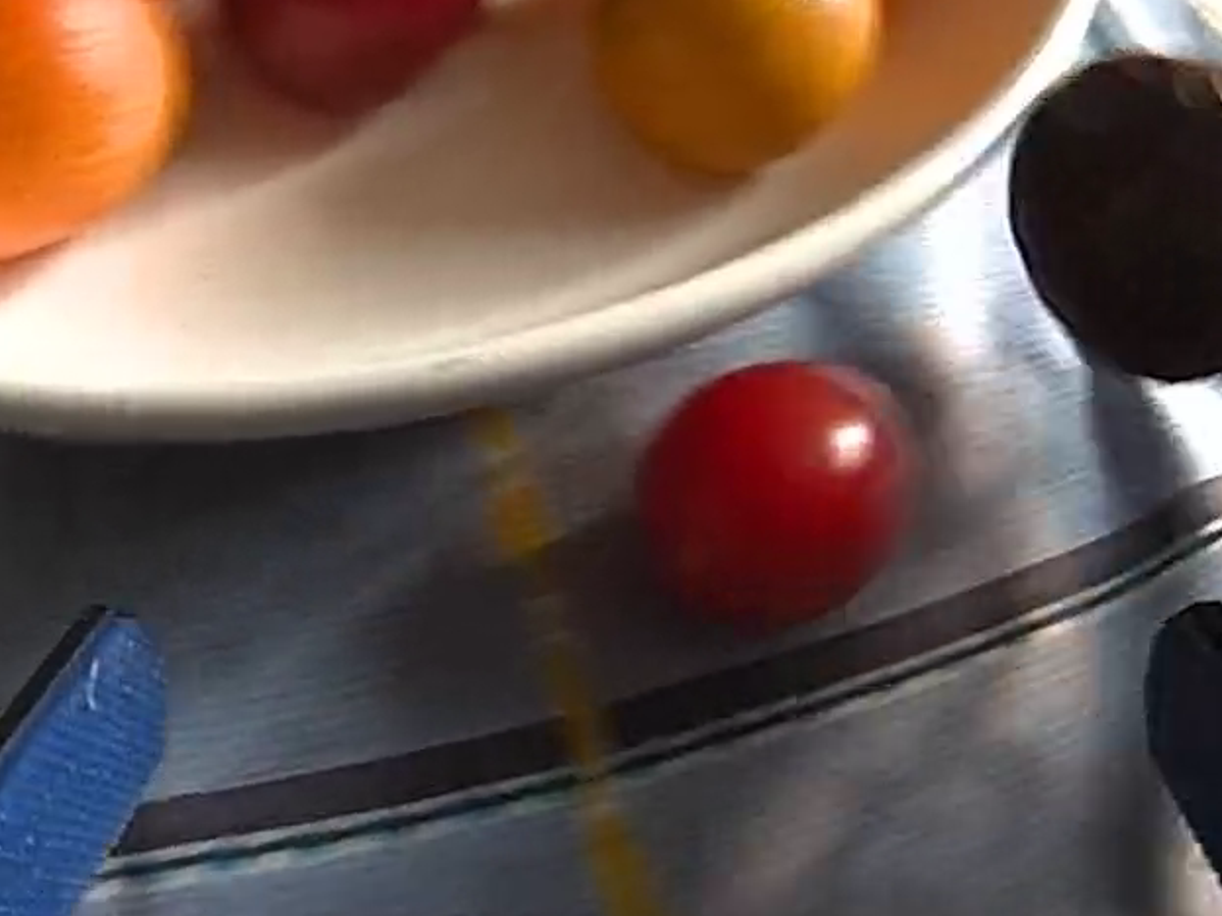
In image coordinates where x increases rightward, what sign, positive or negative, does the horizontal displacement from the red round fruit seen at (773, 493) to the orange seen at (10, 85) have? negative
Suppose each object is pasted where the other one was. Is the orange seen at (10, 85) now to the left or right of the red round fruit seen at (773, 493)? right
